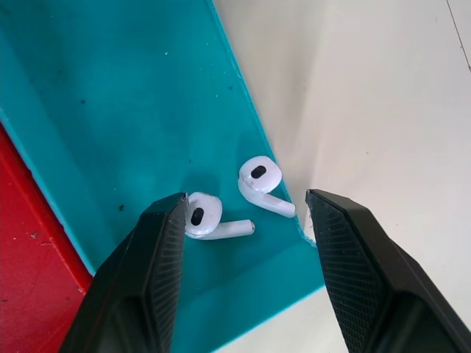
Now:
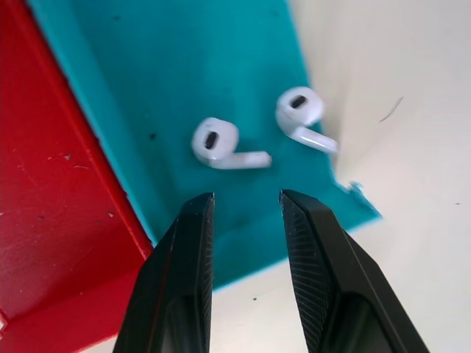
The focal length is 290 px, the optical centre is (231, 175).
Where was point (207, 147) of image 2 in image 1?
moved
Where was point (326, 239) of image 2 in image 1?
on the gripper
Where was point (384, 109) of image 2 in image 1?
hidden
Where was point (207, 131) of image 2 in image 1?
moved
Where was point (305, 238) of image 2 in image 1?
on the gripper
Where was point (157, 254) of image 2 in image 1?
on the gripper
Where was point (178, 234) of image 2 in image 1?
on the gripper
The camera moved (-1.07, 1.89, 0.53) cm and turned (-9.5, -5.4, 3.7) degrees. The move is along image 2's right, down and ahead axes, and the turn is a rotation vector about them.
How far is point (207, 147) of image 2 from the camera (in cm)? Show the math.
Match in image 1: it moved, so can't triangulate
Depth ≈ 11.5 cm
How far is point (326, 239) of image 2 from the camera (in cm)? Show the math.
Match in image 1: it moves with the camera, so can't triangulate
Depth ≈ 6.6 cm
